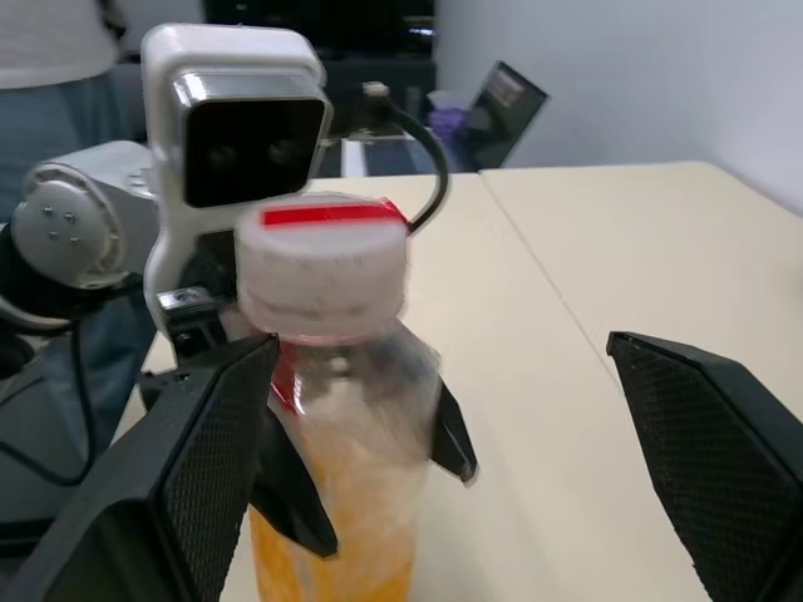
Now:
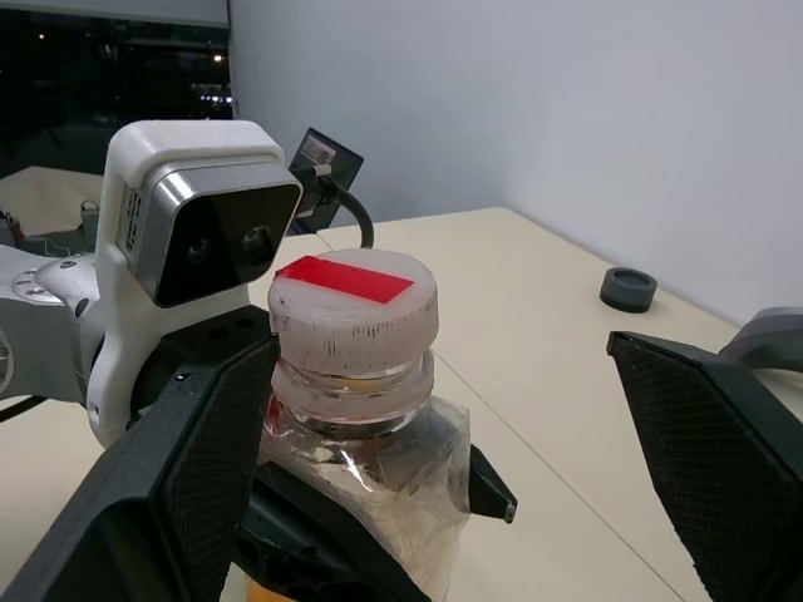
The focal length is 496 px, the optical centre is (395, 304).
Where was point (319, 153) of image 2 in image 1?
[505, 89]
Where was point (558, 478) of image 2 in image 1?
hidden
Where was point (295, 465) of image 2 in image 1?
hidden
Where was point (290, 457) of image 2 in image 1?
hidden
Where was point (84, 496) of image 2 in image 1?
on the gripper
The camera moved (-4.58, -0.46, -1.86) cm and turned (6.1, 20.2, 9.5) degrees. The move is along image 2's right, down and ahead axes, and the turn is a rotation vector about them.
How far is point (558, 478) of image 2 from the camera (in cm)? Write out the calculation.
In image 1: hidden, so can't triangulate
Depth by eye ≈ 38.0 cm
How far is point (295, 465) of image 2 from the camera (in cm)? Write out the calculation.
In image 1: hidden, so can't triangulate
Depth by eye ≈ 11.8 cm
